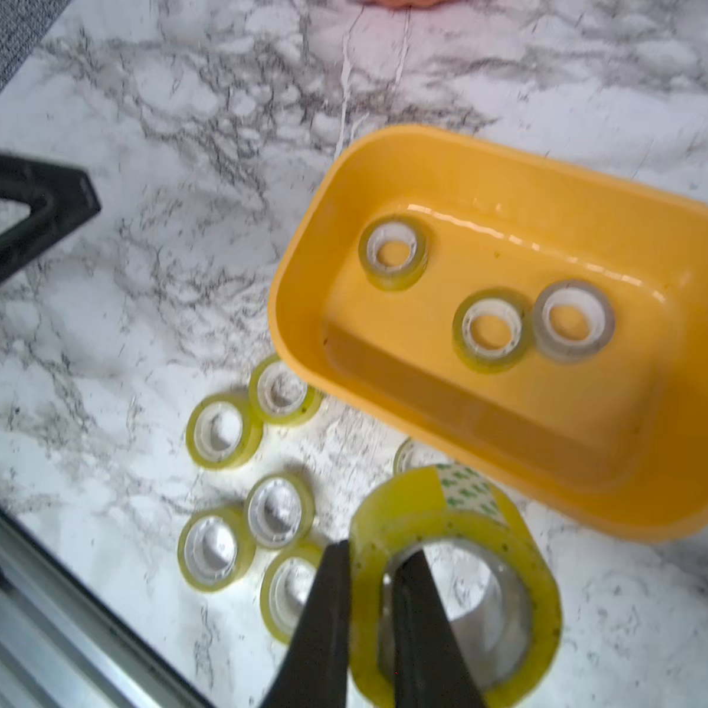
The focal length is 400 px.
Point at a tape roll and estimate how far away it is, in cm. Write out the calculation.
Position in the image: (213, 547)
Edge pixels: (178, 563), (248, 535)
Span in the image = sqrt((248 - 178)**2 + (563 - 535)**2) = 75 px
Physical span ~ 4.7 cm
Depth = focal length * physical span / span in the image = 400 * 4.7 / 75 = 25.1 cm
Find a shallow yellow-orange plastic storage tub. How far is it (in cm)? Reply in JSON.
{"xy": [622, 436], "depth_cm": 24.0}
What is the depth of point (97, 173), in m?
0.384
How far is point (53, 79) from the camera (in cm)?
43.5
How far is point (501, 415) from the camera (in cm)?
25.6
